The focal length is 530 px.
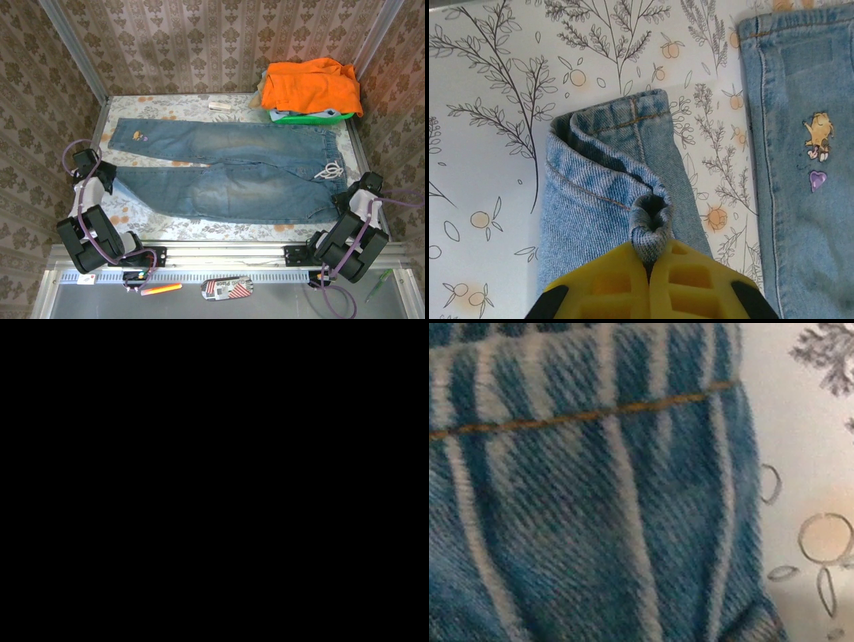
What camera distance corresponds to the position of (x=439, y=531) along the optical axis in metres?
0.074

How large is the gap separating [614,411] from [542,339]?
13mm

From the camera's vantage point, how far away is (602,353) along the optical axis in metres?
0.070

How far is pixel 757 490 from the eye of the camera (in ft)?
0.274

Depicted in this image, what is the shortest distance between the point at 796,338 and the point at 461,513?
0.058m

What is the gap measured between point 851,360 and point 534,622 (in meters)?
0.064

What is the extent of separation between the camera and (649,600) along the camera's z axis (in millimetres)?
76

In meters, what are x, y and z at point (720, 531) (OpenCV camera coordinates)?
(0.012, 0.007, 0.078)

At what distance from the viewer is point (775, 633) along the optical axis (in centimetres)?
8.5

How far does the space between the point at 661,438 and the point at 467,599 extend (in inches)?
1.46

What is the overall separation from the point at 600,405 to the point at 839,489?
0.044 meters

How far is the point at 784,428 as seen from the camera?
88mm

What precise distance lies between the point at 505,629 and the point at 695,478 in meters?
0.035

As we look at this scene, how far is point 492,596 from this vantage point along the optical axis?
0.247ft

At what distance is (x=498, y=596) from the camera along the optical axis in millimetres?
76

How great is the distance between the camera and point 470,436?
71 mm

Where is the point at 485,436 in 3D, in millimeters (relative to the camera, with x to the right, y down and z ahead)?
(-21, -6, 71)

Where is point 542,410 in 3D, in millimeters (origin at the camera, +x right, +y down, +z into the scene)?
(-13, -9, 70)
